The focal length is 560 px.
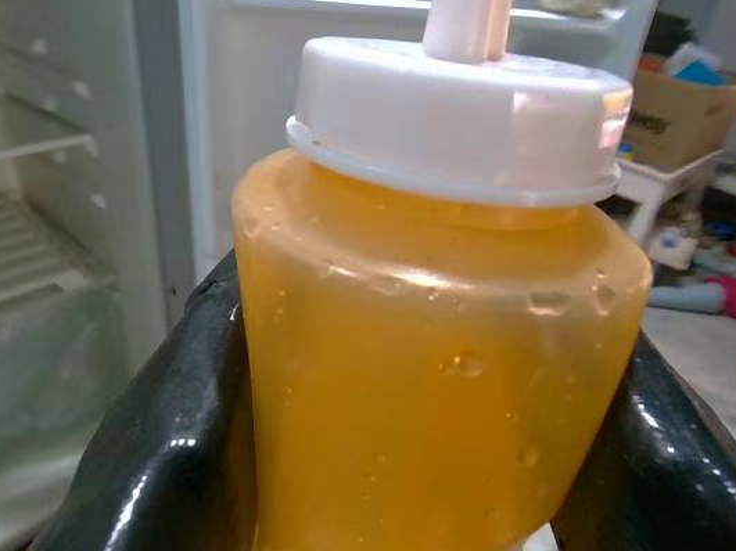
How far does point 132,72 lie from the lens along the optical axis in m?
0.498

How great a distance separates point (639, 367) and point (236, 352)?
0.149 ft

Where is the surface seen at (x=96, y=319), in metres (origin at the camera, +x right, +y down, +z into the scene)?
(-0.335, 0.053, 0.685)

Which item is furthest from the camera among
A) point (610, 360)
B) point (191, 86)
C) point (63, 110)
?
point (63, 110)

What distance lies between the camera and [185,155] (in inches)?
20.16

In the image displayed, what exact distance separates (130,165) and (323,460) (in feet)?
1.850

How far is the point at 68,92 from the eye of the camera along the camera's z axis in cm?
57.8

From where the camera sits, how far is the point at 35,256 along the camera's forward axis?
0.648 m

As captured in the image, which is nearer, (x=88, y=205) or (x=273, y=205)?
(x=273, y=205)

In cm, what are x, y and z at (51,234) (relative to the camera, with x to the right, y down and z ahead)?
(-39.9, -5.2, 69.4)

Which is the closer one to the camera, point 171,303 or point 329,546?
point 329,546

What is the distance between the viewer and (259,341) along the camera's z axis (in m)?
0.061

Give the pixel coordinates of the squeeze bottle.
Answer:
(441, 363)

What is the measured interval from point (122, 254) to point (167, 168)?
17.1 cm

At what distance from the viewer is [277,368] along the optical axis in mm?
60

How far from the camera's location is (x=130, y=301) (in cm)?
69.0

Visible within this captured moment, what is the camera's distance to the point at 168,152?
0.525 meters
